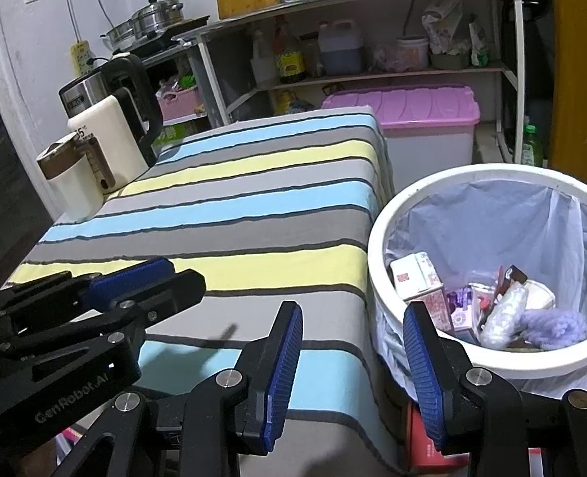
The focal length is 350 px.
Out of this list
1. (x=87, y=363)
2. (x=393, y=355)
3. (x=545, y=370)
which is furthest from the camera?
(x=393, y=355)

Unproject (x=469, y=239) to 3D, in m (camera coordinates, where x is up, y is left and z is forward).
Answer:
(-0.003, -0.194, 0.349)

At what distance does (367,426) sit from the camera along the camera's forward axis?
0.701ft

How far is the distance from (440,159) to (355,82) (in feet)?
1.769

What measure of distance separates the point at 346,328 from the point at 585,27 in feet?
3.553

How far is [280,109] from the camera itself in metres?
1.471

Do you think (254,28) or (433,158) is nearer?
(433,158)

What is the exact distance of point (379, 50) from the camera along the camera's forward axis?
1125mm

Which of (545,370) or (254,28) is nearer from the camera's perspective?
(545,370)

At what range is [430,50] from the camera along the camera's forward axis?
1.050 meters

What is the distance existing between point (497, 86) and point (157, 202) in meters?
1.329

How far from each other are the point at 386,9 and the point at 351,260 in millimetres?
1280

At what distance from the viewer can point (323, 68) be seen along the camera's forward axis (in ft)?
4.152

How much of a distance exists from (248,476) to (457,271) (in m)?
0.307

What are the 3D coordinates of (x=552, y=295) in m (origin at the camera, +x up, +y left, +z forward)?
(-0.063, -0.266, 0.282)

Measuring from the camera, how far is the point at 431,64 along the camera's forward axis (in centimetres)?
108.8

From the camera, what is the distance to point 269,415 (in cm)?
7.2

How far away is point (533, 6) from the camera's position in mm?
831

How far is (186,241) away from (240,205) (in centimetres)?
7.7

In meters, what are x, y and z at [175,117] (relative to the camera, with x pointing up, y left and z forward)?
(0.459, 0.474, 1.236)

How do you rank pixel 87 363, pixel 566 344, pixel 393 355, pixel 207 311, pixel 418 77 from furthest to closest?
pixel 418 77, pixel 207 311, pixel 393 355, pixel 566 344, pixel 87 363

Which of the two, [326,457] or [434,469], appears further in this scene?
[434,469]

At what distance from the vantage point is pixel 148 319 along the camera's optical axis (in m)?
0.146
